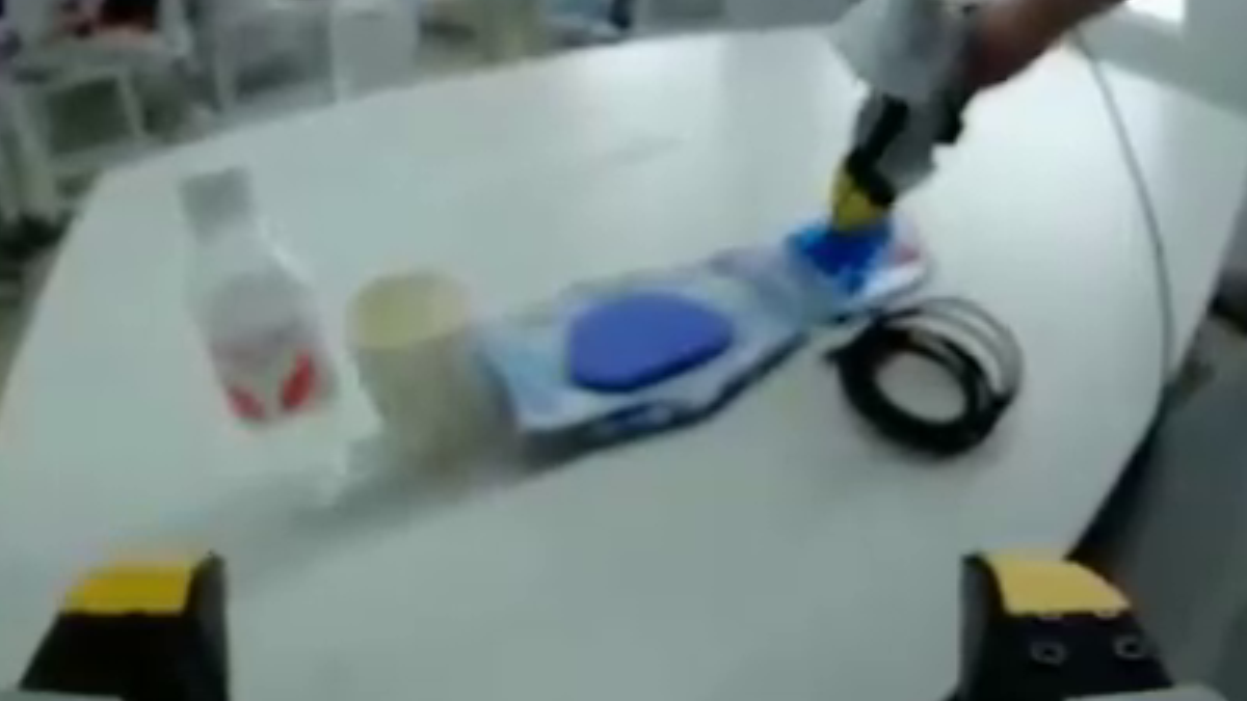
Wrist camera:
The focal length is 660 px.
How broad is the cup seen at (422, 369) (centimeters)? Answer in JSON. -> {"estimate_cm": 5.7}
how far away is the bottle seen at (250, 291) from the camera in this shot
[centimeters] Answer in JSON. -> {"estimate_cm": 25.4}
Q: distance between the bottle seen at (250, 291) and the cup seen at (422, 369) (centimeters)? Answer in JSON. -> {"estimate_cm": 8.8}
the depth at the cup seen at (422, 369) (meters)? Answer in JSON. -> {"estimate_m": 0.302}
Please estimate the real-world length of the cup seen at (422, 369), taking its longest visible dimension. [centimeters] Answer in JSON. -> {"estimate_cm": 10.3}
